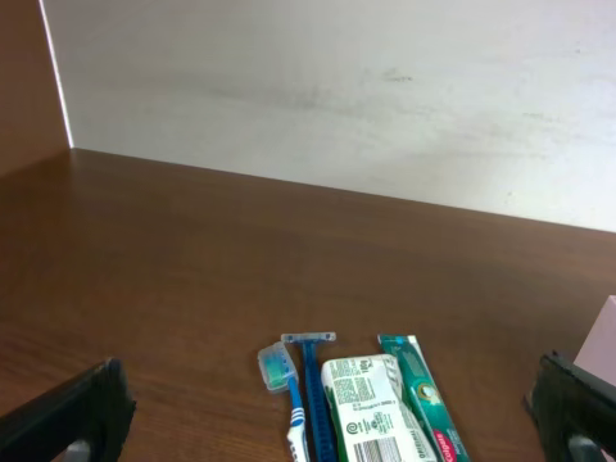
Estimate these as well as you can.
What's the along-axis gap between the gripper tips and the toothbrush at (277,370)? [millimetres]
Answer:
161 mm
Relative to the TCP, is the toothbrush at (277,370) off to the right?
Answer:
no
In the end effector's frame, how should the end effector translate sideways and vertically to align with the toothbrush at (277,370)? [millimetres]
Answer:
left by 40 mm; down by 155 mm
